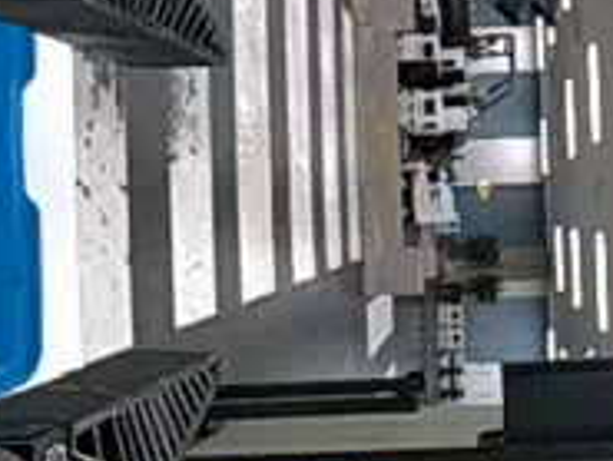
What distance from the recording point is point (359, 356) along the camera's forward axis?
638.1cm

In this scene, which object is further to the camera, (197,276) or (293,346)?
(293,346)

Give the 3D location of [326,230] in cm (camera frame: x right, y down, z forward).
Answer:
(16.8, -0.1, 530.1)

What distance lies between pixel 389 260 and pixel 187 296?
14.622ft

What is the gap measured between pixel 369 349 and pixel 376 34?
3107 mm

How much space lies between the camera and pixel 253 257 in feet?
12.031

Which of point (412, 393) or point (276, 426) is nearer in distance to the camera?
point (412, 393)

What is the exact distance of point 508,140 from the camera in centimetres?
1133.0

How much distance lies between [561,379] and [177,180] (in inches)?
65.23

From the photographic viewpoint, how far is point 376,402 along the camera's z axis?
2482 millimetres

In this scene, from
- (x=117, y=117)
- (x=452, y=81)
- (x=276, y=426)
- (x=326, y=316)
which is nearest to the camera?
(x=117, y=117)

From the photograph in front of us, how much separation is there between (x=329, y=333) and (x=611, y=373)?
143.49 inches

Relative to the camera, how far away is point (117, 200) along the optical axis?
7.885 feet

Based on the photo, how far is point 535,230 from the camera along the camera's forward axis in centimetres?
1122.4

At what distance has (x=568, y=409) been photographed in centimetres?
165.5

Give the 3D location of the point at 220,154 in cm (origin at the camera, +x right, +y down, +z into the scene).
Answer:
(-35.3, -33.5, 327.8)

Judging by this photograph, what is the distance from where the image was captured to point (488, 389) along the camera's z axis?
11.280 metres

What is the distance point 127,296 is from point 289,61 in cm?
238.1

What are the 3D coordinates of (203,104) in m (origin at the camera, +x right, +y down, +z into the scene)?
(-0.401, -0.521, 3.096)

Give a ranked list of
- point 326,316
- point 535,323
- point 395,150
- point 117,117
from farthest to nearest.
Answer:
point 535,323 → point 395,150 → point 326,316 → point 117,117

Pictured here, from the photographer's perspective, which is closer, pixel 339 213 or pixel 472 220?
pixel 339 213

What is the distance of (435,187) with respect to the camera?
378.34 inches

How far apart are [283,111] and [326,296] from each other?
1528mm
